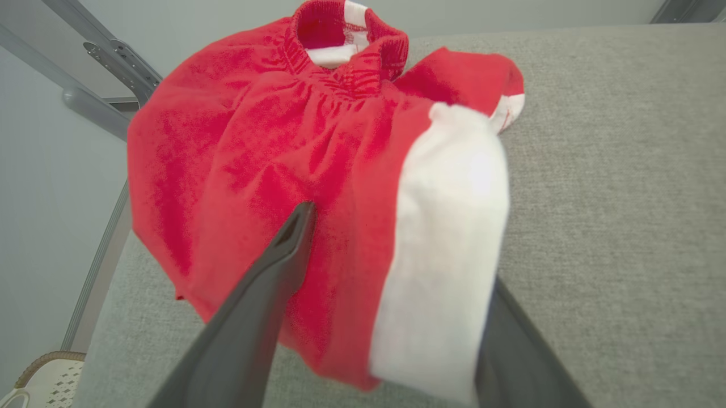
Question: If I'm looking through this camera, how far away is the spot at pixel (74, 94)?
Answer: ~39.4 cm

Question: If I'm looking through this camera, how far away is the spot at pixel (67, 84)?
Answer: ~39.2 cm

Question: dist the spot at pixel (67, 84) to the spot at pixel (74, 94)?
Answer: ~2.0 cm

